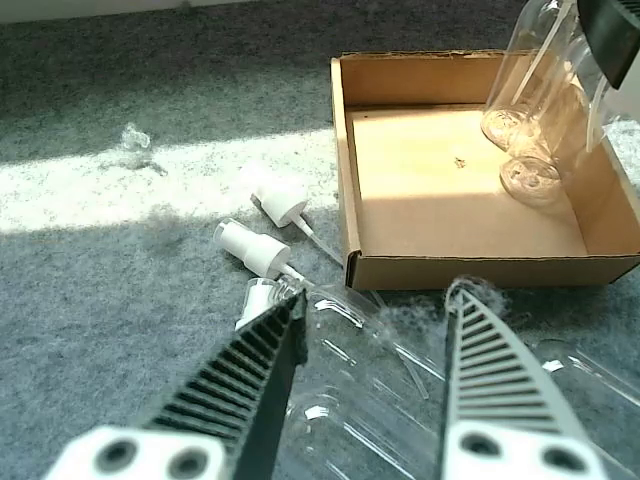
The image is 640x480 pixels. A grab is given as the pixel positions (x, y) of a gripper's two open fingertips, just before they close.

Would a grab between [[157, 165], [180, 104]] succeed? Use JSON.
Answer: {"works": false, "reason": "misses"}

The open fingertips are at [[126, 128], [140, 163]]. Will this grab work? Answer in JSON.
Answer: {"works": true}

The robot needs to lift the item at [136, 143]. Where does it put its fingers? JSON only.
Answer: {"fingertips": [[121, 162], [151, 129]]}

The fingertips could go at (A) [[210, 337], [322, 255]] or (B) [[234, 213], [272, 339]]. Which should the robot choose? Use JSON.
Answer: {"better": "B", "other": "blocked"}

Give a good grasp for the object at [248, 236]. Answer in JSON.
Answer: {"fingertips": [[234, 211], [279, 337]]}

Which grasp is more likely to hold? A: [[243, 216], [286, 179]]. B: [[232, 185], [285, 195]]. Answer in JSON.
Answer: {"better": "A", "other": "finger_hits_object"}

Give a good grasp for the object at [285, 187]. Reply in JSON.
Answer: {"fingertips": [[246, 214], [299, 184]]}

